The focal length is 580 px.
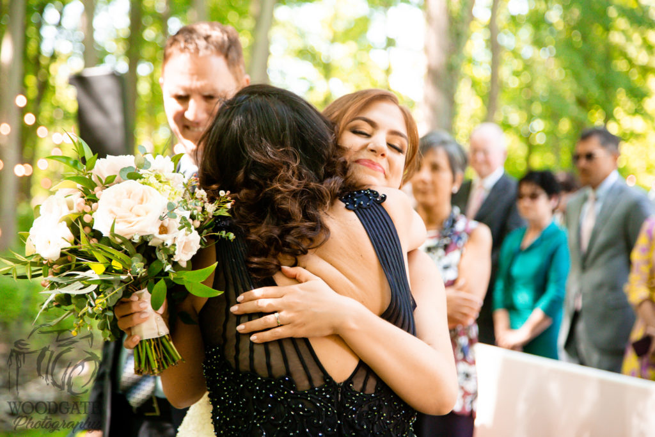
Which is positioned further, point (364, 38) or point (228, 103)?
point (364, 38)

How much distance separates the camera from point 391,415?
6.33ft

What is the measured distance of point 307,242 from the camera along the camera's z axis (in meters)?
1.88

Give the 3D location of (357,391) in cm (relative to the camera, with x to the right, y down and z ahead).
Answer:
(10, 56, 188)

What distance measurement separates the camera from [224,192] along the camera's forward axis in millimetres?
1958

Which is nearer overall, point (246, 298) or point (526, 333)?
point (246, 298)

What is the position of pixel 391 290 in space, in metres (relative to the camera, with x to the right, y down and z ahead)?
(0.21, 0.24, 1.96)

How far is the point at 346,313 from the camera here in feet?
6.03

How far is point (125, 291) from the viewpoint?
1.91m

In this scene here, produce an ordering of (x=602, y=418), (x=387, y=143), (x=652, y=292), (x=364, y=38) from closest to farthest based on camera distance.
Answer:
(x=387, y=143) < (x=602, y=418) < (x=652, y=292) < (x=364, y=38)

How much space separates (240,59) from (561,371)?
114 inches

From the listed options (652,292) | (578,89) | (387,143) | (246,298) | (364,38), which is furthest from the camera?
(364,38)

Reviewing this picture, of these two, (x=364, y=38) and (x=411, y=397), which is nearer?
(x=411, y=397)

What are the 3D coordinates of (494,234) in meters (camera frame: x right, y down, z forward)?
(1.65, 0.16, 5.76)

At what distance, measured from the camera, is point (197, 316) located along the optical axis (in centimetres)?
207

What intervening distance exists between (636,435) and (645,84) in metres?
20.1

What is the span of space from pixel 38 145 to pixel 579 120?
18853 mm

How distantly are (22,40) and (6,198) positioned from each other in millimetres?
2562

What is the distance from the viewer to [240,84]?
3.36 m

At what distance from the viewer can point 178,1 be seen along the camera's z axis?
17.5 m

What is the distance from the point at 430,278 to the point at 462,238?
1.70 meters

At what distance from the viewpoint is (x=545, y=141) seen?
22.8 metres

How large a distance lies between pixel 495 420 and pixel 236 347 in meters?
3.12
